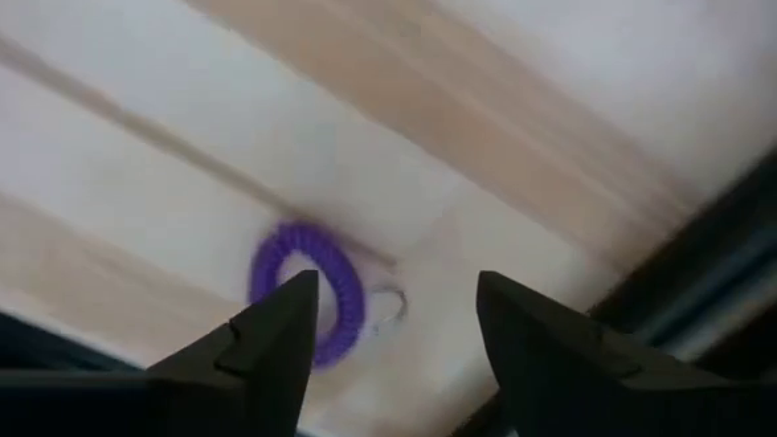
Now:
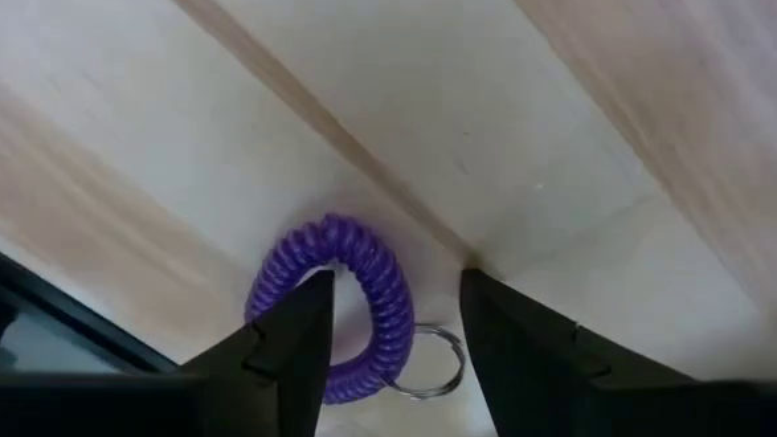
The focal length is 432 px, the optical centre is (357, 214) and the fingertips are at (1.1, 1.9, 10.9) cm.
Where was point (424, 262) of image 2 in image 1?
[355, 244]
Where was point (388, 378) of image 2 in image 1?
[354, 338]
